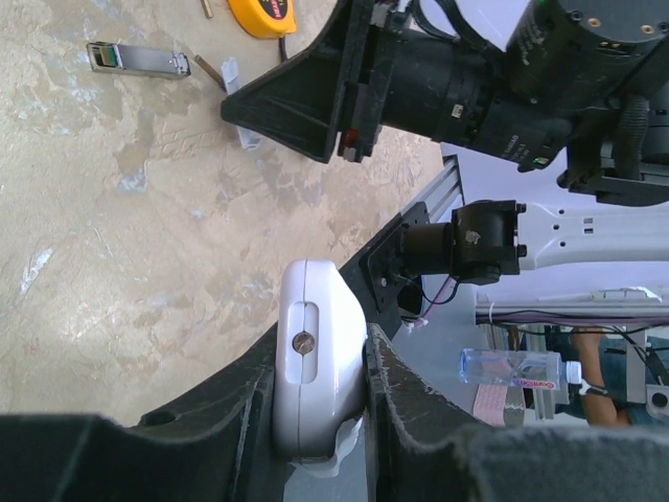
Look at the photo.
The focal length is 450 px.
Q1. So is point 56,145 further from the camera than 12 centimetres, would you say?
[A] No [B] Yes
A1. B

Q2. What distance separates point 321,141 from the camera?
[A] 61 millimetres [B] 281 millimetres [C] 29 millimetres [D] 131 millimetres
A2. B

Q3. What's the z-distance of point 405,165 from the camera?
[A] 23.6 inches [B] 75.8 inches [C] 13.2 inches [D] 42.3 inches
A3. A

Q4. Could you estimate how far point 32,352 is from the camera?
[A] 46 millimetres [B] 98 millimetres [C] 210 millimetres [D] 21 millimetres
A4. C

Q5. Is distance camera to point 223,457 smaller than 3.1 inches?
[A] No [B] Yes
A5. B

